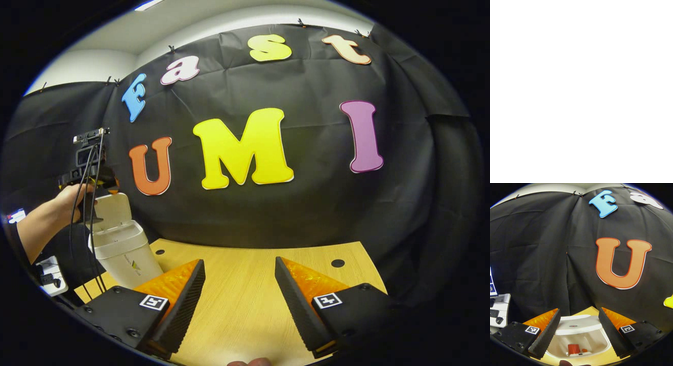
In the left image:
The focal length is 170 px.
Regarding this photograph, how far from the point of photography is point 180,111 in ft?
2.079

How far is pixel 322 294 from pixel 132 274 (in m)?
0.554

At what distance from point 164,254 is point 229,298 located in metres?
0.442

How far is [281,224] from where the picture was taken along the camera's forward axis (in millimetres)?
616

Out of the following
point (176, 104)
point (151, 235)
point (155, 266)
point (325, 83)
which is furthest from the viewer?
point (151, 235)

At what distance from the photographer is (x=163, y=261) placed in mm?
606

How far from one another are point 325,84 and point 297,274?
0.700 meters

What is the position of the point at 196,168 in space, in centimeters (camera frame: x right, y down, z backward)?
(-19.9, -6.6, -64.5)

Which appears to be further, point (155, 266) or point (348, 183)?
point (348, 183)

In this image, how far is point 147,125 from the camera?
681 mm

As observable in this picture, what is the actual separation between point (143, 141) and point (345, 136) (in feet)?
2.953

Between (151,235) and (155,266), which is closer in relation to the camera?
(155,266)

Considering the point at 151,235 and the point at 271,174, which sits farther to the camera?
the point at 151,235

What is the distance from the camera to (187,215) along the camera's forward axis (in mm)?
699

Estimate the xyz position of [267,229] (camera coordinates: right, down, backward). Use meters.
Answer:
(0.094, 0.218, -0.639)

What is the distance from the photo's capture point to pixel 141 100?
0.670 m

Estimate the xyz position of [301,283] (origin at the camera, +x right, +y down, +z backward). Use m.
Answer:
(0.041, 0.081, -0.091)

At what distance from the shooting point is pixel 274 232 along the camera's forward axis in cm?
63.5

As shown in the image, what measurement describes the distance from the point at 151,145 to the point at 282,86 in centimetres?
65.6

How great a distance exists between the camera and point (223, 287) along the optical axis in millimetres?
452

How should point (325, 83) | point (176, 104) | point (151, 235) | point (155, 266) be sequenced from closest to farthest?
1. point (155, 266)
2. point (325, 83)
3. point (176, 104)
4. point (151, 235)

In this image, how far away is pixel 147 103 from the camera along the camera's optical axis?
665 millimetres

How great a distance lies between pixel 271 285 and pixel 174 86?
1046 millimetres
